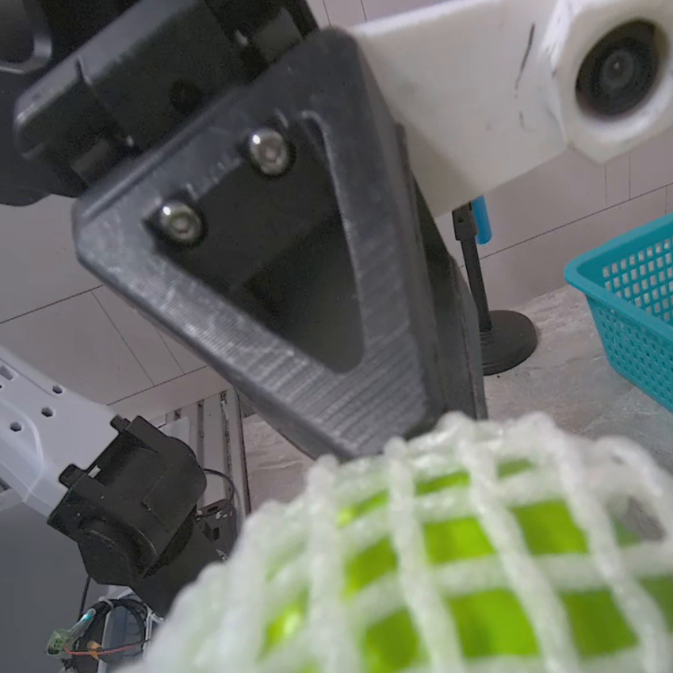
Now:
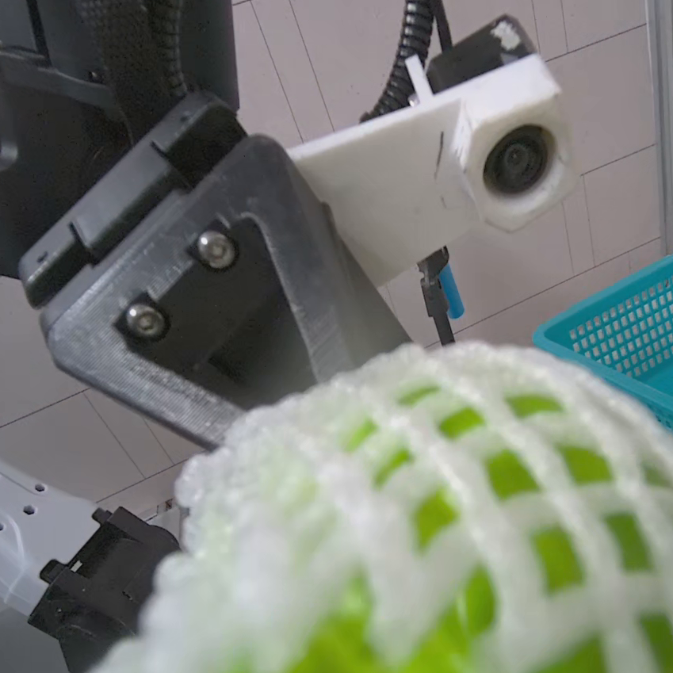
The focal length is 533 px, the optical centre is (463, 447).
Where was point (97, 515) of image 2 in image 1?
[116, 422]
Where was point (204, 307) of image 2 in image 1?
moved
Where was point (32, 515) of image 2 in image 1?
[50, 418]
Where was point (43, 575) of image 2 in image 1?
[62, 479]
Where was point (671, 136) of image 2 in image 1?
out of view
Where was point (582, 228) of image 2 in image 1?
[620, 156]
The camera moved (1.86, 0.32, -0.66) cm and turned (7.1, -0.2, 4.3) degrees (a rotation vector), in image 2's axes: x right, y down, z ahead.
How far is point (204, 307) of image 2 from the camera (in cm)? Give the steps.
In image 1: it moved, so can't triangulate
Depth ≈ 11.0 cm
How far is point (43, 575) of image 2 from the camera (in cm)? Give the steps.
In image 1: (62, 479)
Lens distortion: small, but non-square pixels can throw off triangulation
Depth ≈ 34.1 cm
